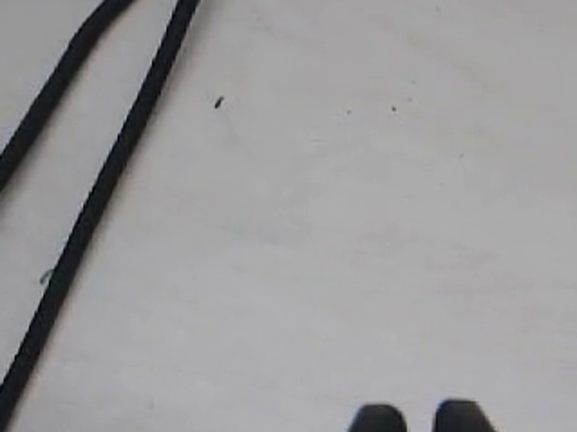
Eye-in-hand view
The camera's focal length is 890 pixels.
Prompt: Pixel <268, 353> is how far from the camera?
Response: Around 288 millimetres.

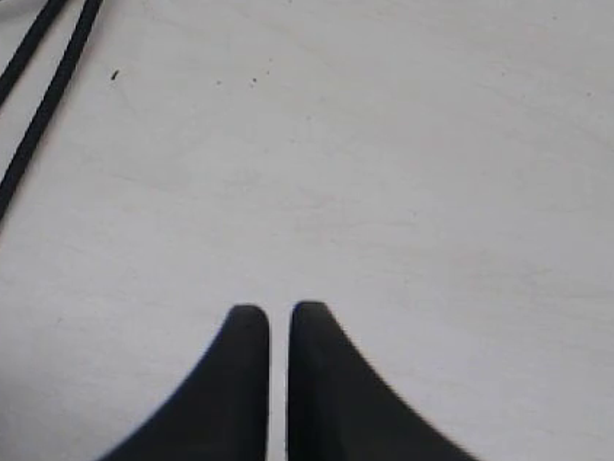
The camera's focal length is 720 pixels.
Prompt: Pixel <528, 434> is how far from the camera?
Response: Around 283 millimetres.

